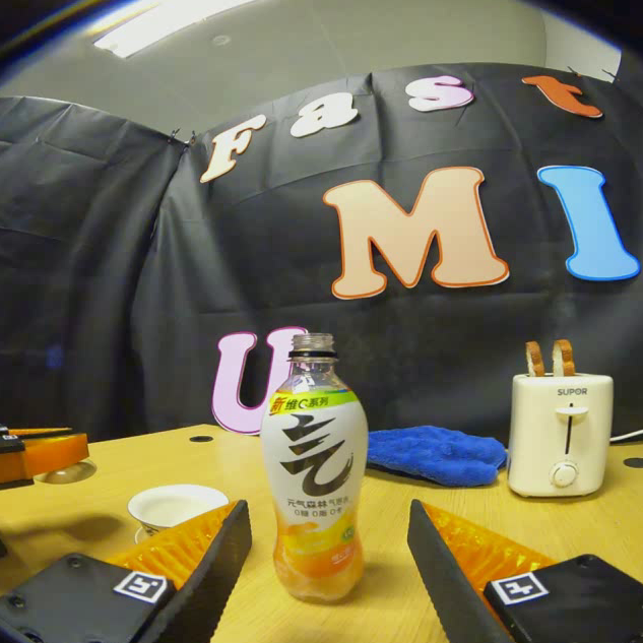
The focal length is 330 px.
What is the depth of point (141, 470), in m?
0.462
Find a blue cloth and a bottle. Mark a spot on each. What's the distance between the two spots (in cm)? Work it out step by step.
Blue cloth: at (452, 457), depth ≈ 46.9 cm
Bottle: at (312, 425), depth ≈ 17.4 cm
Offset in the image plane ≈ 22.9 cm
Depth offset = 46.9 − 17.4 = 29.5 cm
Total distance = √(offset in the image plane² + depth offset²) = √(22.9² + 29.5²) = 37.3 cm
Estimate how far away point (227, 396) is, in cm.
90.4
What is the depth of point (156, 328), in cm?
97.8
